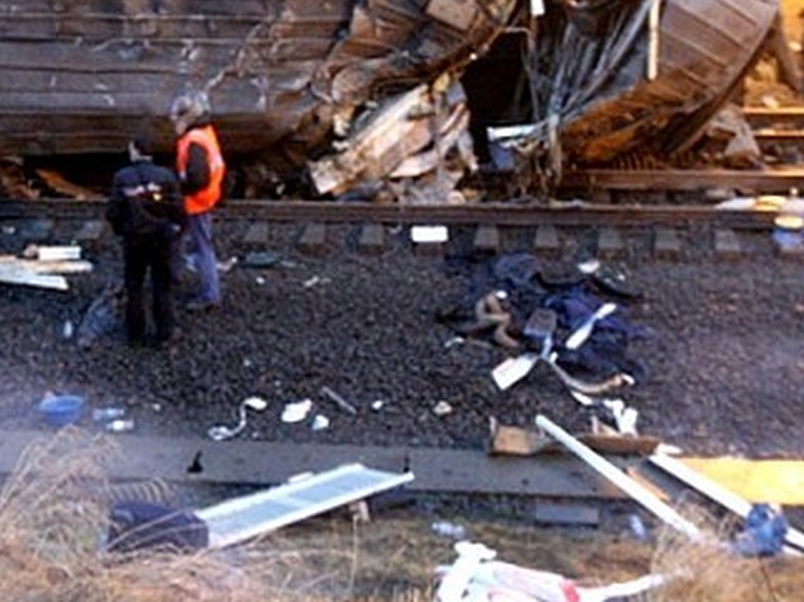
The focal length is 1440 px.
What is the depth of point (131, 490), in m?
6.262
